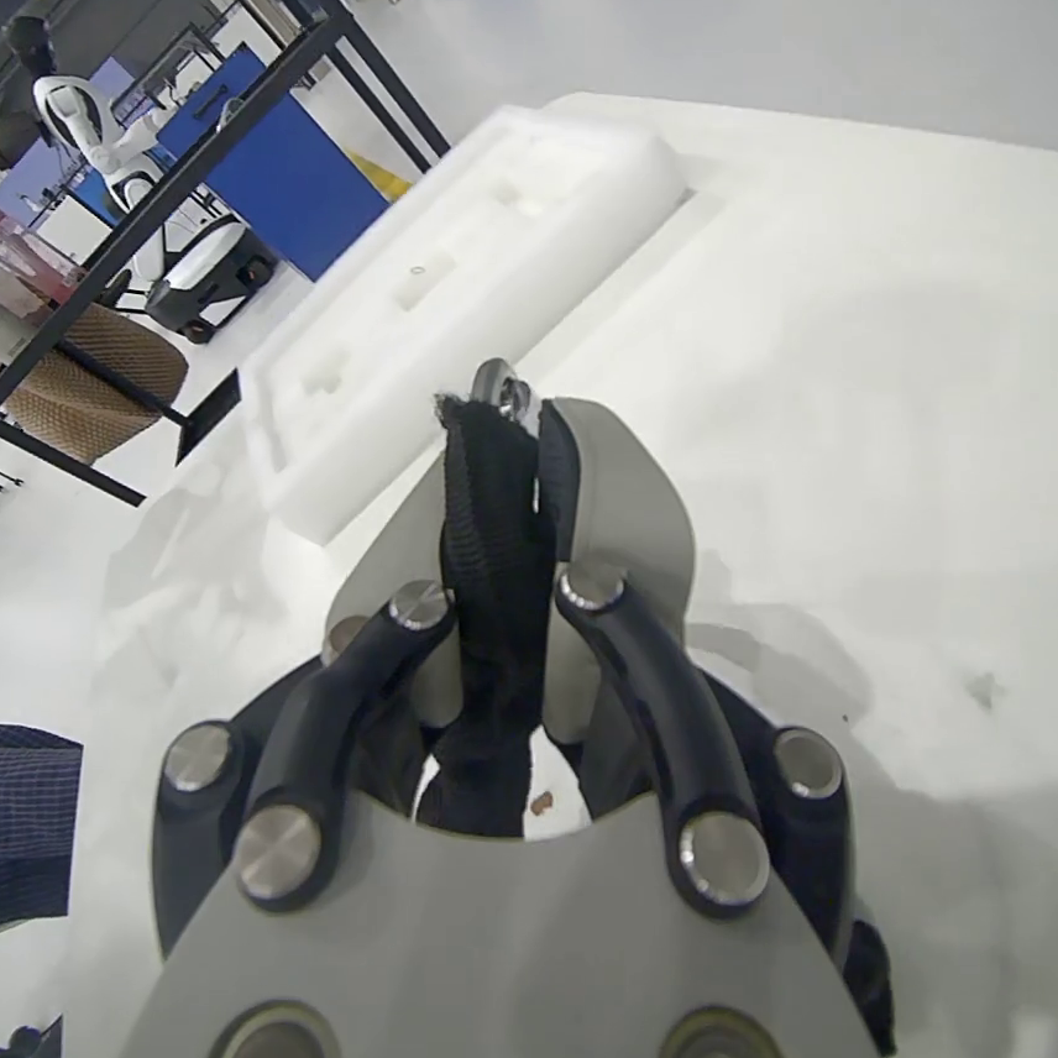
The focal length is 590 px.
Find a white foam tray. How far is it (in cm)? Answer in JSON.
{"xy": [570, 224], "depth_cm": 31.2}
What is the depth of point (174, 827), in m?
0.064
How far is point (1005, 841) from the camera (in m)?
0.131
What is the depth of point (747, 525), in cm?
21.2
